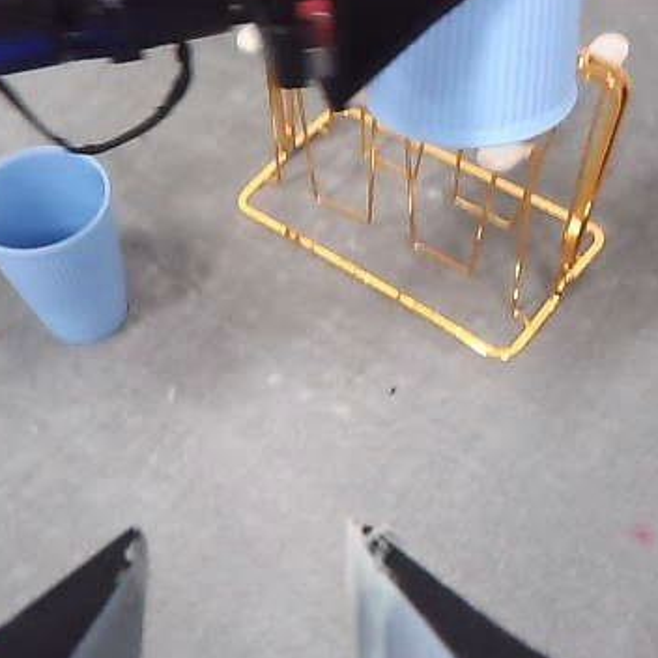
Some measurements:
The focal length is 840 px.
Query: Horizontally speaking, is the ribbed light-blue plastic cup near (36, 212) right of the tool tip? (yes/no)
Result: no
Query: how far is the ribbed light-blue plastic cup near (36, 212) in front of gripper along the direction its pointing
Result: Along the gripper's pointing direction, the ribbed light-blue plastic cup near (36, 212) lies ahead of the fingertips by 41.9 cm.
